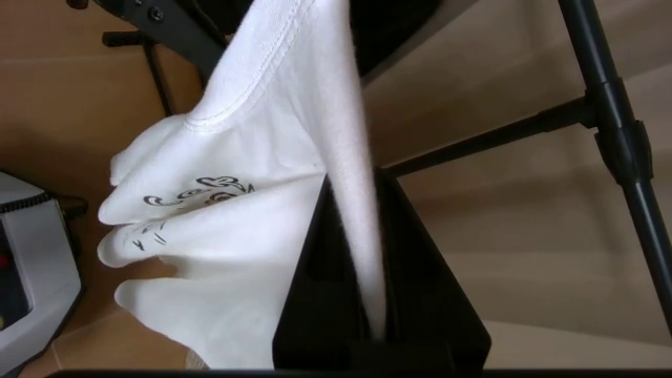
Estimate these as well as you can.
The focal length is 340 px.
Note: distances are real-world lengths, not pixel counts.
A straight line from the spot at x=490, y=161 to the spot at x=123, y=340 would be 1106 millimeters long.
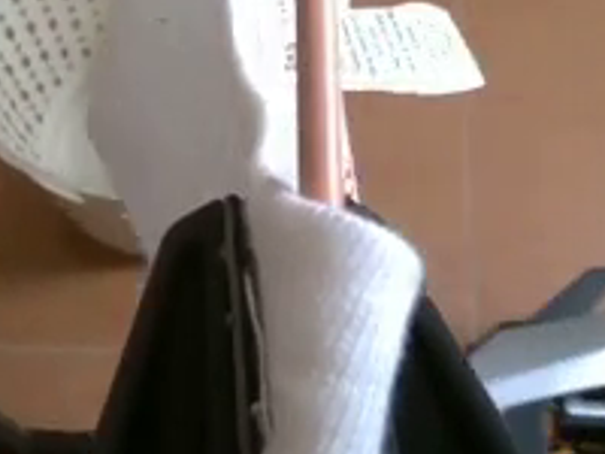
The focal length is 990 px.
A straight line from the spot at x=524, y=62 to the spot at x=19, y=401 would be 865 millimeters long.
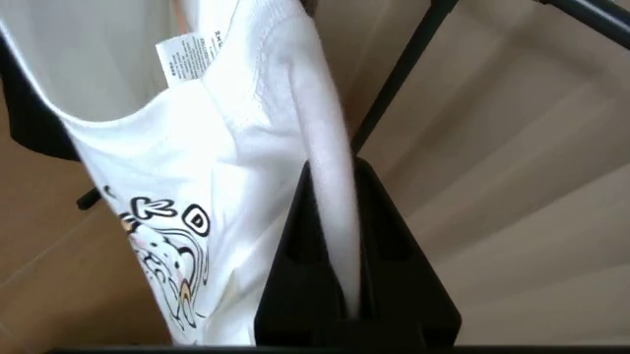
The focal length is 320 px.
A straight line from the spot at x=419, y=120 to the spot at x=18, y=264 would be 1226 millimeters long.
